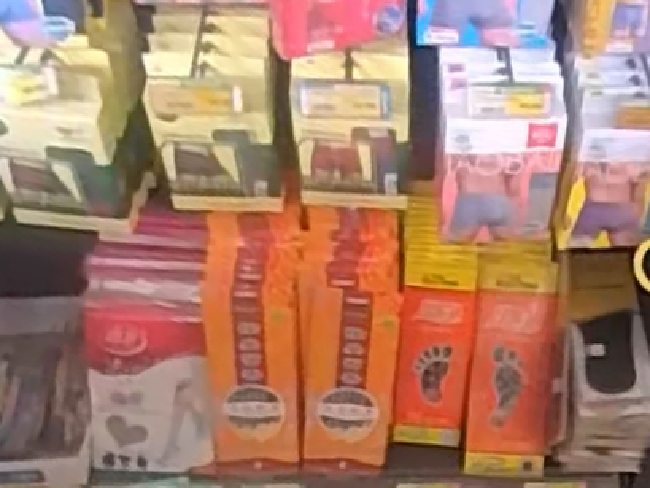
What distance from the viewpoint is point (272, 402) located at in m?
1.327

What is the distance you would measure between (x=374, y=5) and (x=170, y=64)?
25.7 centimetres

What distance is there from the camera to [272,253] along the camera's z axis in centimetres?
129.3

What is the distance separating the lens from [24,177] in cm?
118.3

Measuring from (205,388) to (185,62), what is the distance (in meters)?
0.407

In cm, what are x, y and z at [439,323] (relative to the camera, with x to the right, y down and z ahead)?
(15.0, 10.3, 133.9)

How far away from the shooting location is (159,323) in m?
1.338

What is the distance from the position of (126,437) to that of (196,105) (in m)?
0.504

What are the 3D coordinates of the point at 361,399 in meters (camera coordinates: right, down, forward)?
(0.048, 0.198, 1.313)

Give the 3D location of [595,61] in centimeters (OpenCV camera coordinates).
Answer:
(29.6, -20.0, 112.8)

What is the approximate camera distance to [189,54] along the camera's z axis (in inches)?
46.38

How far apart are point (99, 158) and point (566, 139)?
492 millimetres

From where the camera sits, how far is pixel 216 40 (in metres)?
1.198

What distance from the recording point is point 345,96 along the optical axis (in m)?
1.058

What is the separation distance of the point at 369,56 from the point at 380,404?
0.438m

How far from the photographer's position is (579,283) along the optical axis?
1.403m

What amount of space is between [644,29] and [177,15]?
19.60 inches

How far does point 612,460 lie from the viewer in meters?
1.316
